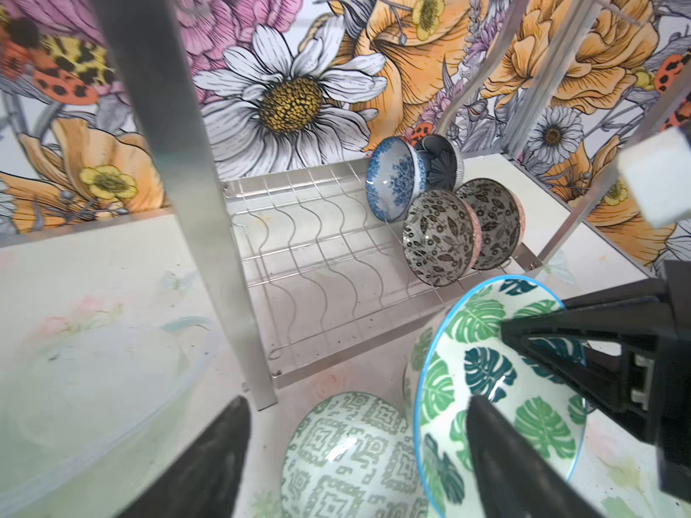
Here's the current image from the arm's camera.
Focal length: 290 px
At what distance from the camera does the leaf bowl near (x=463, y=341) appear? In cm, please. Maybe 18.8cm.
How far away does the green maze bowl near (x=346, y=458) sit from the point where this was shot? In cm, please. 28.9cm from the camera.
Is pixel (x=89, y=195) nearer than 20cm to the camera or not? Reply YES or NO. NO
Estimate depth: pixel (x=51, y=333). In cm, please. Pixel (x=51, y=333) sits about 34.6cm away.
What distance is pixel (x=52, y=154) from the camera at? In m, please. I'd say 0.396m.
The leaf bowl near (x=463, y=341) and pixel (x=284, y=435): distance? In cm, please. Approximately 20.9cm.
